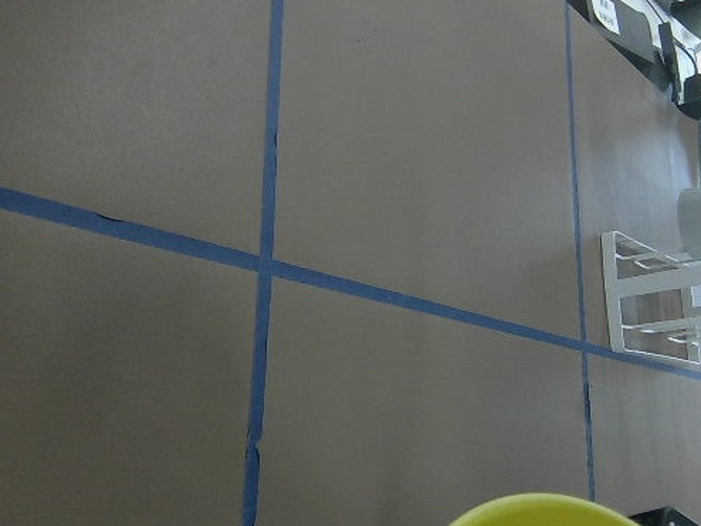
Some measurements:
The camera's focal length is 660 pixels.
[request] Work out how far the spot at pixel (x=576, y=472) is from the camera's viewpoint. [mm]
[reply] 598
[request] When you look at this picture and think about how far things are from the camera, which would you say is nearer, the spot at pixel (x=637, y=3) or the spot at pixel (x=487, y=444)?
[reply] spot at pixel (x=487, y=444)
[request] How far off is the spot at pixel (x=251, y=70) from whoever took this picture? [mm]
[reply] 409
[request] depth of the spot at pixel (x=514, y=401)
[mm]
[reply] 546
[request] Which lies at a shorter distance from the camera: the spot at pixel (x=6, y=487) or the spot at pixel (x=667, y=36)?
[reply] spot at pixel (x=6, y=487)
